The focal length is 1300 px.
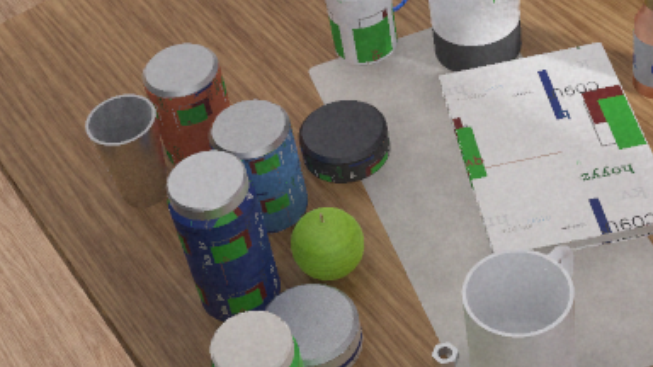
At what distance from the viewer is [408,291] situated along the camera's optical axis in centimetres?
113.6

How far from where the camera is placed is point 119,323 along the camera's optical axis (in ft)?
3.80

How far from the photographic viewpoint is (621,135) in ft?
3.95

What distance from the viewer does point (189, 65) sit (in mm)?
1213

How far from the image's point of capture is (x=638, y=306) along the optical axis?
109.1cm

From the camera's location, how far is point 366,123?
1232mm

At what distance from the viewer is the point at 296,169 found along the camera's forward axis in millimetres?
1171

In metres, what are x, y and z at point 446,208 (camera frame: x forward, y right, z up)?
(1.193, 0.109, -0.022)

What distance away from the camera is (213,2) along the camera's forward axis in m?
1.45

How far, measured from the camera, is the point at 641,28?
1.20 m
